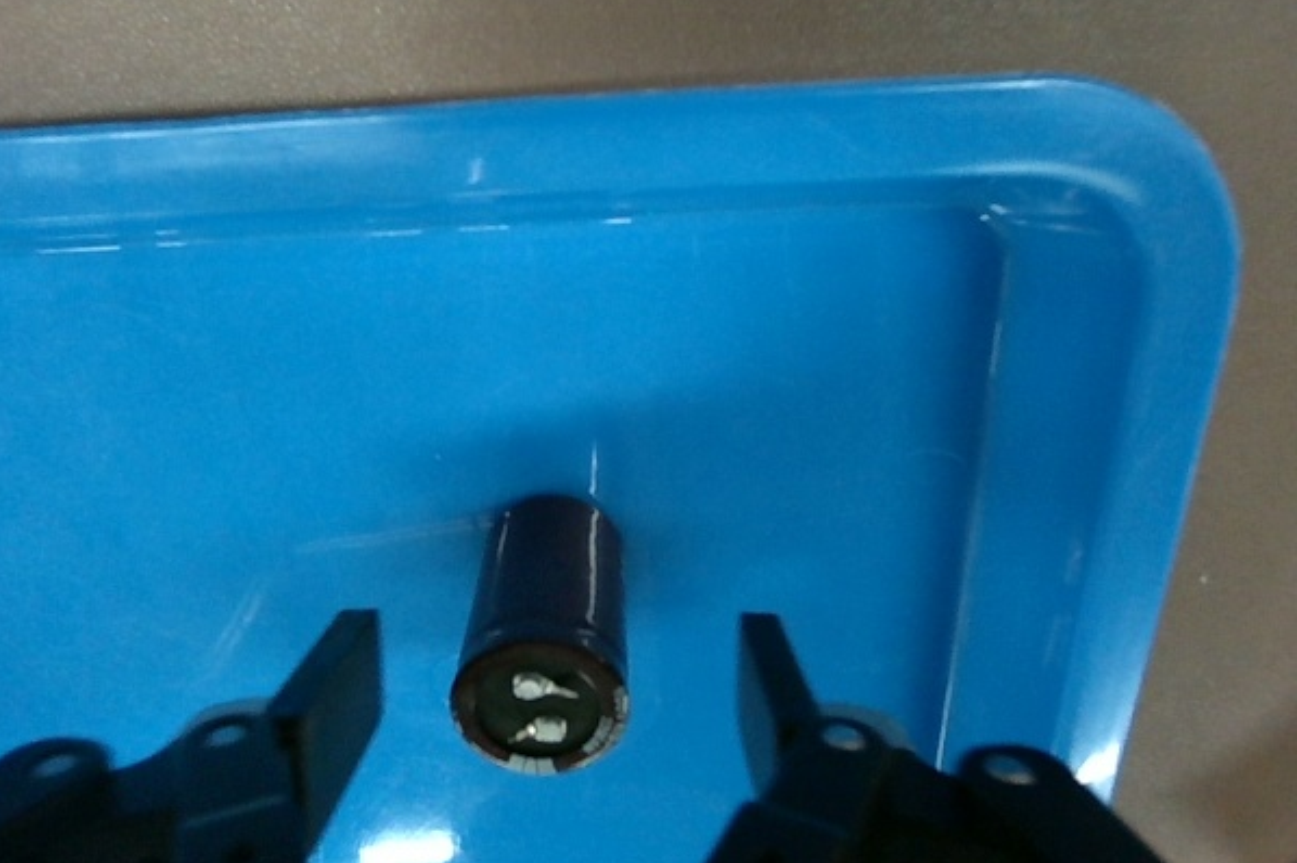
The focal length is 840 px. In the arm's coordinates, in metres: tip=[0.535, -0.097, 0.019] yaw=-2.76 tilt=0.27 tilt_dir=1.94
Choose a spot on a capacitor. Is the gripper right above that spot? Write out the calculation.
Capacitor: pixel (543, 634)
Going straight down, the gripper lands at: (556, 678)
Gap right in the image ≈ 0.000 m
Gap up in the image ≈ 0.029 m
Image right, in the arm's axes = (cos(yaw), sin(yaw)) = (cos(-2.76), sin(-2.76)) = (-0.928, -0.372)
Image up, in the arm's axes = (-sin(yaw), cos(yaw)) = (0.372, -0.928)
Move = gap right × image right + gap up × image up = 0.000 × (-0.928, -0.372) + 0.029 × (0.372, -0.928) = (0.011, -0.027) m
New position = tip + move = (0.535, -0.097) + (0.011, -0.027) = (0.546, -0.124) m
Length of the move = √(0.011² + (-0.027)²) = 0.029 m
Lined up (within 0.02 m)? 0.029 ≥ 0.02, so no
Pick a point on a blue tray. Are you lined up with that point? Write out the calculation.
Blue tray: pixel (237, 374)
Going straight down, the gripper lands at: (556, 678)
Gap right in the image ≈ -0.059 m
Gap up in the image ≈ 0.059 m
Image right, in the arm's axes = (cos(yaw), sin(yaw)) = (cos(-2.76), sin(-2.76)) = (-0.928, -0.372)
Image up, in the arm's axes = (-sin(yaw), cos(yaw)) = (0.372, -0.928)
Move = gap right × image right + gap up × image up = -0.059 × (-0.928, -0.372) + 0.059 × (0.372, -0.928) = (0.077, -0.033) m
New position = tip + move = (0.535, -0.097) + (0.077, -0.033) = (0.612, -0.130) m
Length of the move = √(0.077² + (-0.033)²) = 0.084 m
Lined up (within 0.02 m)? 0.084 ≥ 0.02, so no
